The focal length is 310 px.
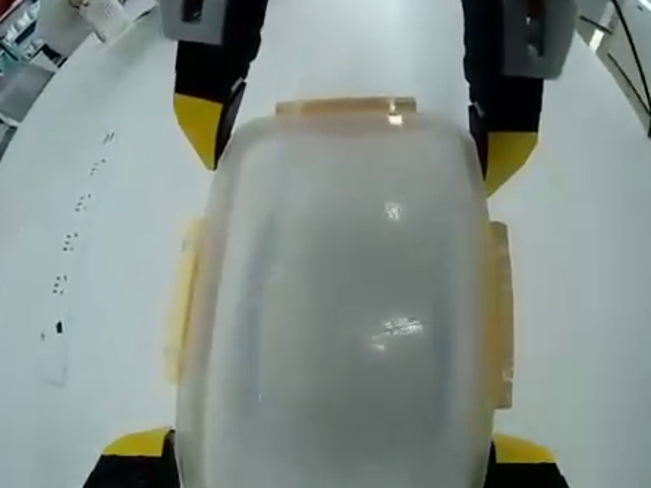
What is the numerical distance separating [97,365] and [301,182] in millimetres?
203

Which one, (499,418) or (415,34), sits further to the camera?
(415,34)

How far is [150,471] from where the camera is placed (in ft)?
0.191

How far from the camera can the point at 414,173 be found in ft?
0.536

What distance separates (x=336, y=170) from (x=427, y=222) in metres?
0.056

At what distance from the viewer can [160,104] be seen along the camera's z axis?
27.6cm

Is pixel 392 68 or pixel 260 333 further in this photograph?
pixel 392 68

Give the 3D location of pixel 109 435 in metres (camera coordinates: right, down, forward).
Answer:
(-0.165, 0.134, 0.156)

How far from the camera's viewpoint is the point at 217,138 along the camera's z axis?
113 millimetres

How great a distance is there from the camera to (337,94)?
0.758ft

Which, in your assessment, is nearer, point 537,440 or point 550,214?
point 537,440

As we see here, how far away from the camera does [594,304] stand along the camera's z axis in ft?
0.464

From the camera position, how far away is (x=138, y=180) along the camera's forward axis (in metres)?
0.236

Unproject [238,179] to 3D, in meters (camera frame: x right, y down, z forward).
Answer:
(-0.050, -0.038, 0.172)

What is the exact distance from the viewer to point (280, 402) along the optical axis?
12.7cm

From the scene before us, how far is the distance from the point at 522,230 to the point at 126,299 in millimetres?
275

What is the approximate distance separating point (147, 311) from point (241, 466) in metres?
0.127
